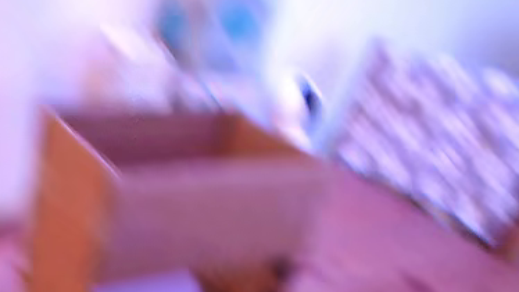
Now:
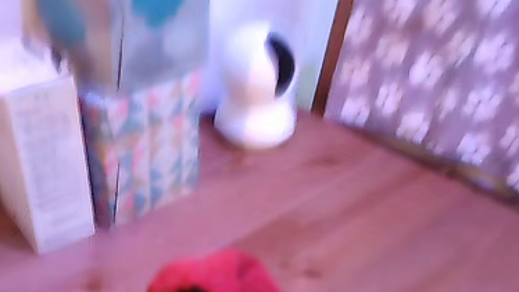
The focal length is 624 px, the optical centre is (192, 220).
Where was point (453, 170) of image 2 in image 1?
[421, 210]
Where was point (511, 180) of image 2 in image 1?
[460, 219]
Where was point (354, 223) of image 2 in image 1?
[339, 214]
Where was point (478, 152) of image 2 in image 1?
[440, 197]
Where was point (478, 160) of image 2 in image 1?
[439, 203]
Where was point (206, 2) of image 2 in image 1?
[268, 39]
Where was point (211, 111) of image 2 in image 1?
hidden
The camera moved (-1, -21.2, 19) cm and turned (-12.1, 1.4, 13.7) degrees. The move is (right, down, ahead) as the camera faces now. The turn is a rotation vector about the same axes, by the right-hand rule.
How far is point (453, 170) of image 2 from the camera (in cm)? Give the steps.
Match in image 1: (421, 210)
Lens distortion: small
Without the rotation = (421, 210) rotated by (12.1, -1.4, -13.7) degrees = (387, 23)
Disparity in y = 23 - 170 = -147 px
Pixels from centre = 23 - 220 = -197 px
Depth = (focal length · move down - pixels from centre · move ahead) / disparity = (624 · (-21.2) - (-197) · 19) / (-147) = (-13228.8 - (-3743)) / (-147) = -9485.8 / (-147) = 64.5 cm
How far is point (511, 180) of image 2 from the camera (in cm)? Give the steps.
Match in image 1: (460, 219)
Lens distortion: small
Without the rotation = (460, 219) rotated by (12.1, -1.4, -13.7) degrees = (427, 23)
Disparity in y = 23 - 180 = -157 px
Pixels from centre = 23 - 220 = -197 px
Depth = (focal length · move down - pixels from centre · move ahead) / disparity = (624 · (-21.2) - (-197) · 19) / (-157) = (-13228.8 - (-3743)) / (-157) = -9485.8 / (-157) = 60.4 cm
